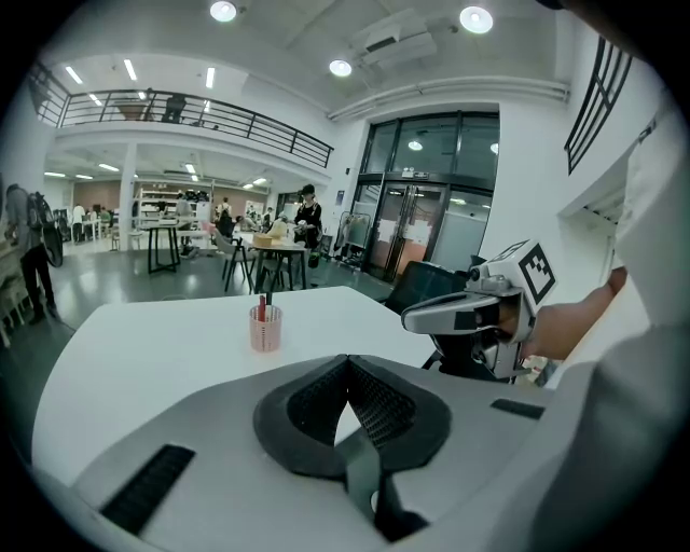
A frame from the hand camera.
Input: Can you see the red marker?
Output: yes
